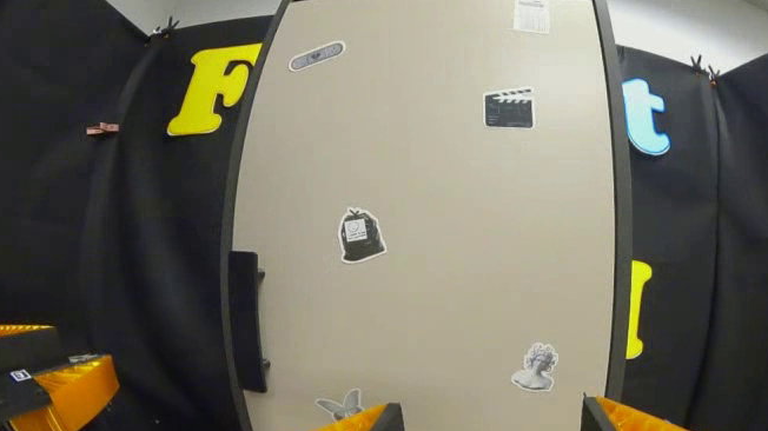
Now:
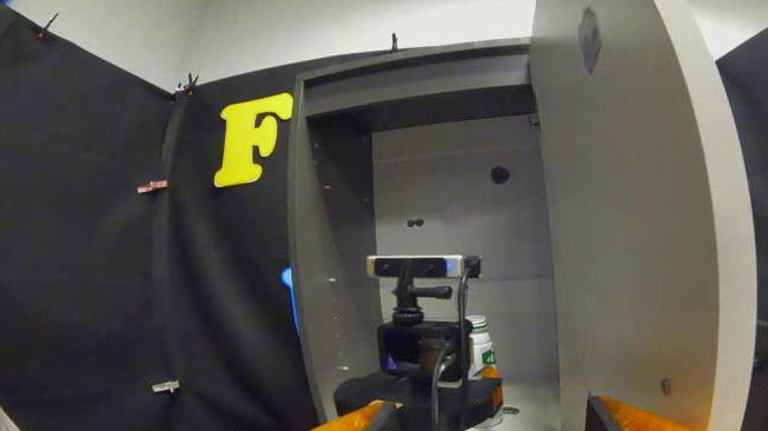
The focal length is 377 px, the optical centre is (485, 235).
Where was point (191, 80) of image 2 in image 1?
[170, 24]
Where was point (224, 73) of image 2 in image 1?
[205, 19]
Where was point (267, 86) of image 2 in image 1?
[246, 35]
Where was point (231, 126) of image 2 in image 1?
[199, 72]
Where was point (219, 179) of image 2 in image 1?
[173, 127]
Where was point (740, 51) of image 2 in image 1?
[751, 67]
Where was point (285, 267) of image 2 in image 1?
[223, 234]
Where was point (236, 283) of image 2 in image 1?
[171, 245]
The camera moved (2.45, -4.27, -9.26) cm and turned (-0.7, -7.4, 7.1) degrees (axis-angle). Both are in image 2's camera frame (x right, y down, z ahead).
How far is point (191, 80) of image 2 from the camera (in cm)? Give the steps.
Same point in image 1: (170, 24)
Lens distortion: too large to triangulate
Estimated depth ≈ 89.0 cm
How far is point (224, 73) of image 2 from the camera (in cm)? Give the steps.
Same point in image 1: (205, 19)
Lens distortion: too large to triangulate
Estimated depth ≈ 93.0 cm
